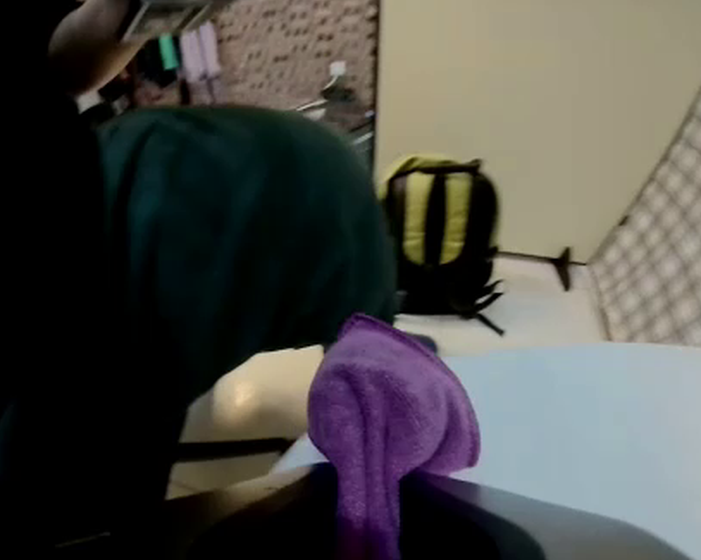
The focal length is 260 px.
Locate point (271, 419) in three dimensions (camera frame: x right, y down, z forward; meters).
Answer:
(-0.199, 0.328, 0.557)

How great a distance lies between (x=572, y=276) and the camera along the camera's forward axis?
2.701 feet

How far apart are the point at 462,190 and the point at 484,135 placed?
11.32 inches

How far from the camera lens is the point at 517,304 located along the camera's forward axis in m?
0.756

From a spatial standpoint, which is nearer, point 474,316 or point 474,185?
point 474,185

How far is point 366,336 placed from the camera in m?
0.113

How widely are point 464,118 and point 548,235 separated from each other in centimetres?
50.8

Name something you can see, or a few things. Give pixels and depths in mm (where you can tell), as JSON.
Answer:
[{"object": "cloth", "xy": [388, 412], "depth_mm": 92}, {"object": "toilet lid", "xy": [638, 436]}]

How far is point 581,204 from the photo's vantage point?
0.674 meters

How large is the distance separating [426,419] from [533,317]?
2.746 ft

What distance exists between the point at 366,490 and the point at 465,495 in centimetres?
4.0

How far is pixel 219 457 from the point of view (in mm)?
454

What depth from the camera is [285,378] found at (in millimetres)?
631

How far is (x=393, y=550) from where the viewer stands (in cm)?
6.8

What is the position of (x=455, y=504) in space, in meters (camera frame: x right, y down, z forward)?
(0.031, 0.066, 0.055)

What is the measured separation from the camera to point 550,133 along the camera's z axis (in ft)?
1.863

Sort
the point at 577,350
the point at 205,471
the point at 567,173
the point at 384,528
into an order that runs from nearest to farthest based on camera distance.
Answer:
the point at 384,528 → the point at 577,350 → the point at 205,471 → the point at 567,173

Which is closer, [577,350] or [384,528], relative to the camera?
[384,528]
